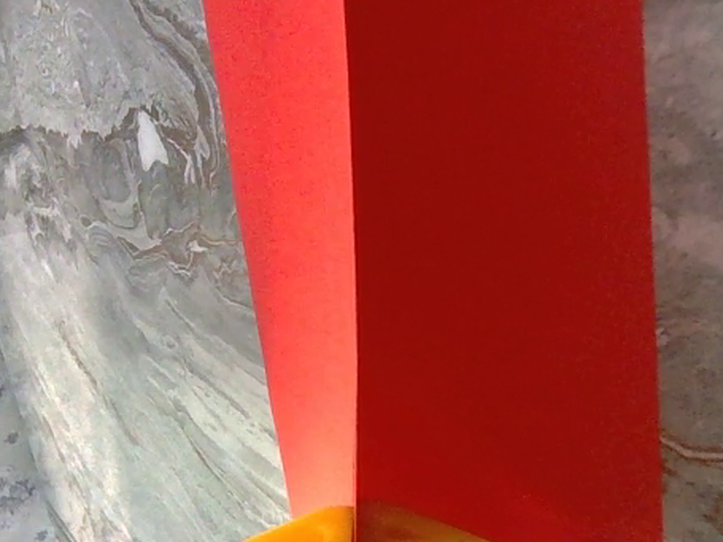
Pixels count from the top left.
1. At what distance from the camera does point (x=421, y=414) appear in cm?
Approximately 10.5 cm.
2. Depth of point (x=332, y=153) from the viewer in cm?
Approximately 12.1 cm.
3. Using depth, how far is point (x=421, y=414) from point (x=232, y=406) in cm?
Approximately 10.0 cm.
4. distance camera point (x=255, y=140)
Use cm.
Approximately 14.3 cm.
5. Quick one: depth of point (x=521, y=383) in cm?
Approximately 9.3 cm.
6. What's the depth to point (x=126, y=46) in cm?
Approximately 18.7 cm.
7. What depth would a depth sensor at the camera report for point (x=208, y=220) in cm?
Approximately 17.1 cm.
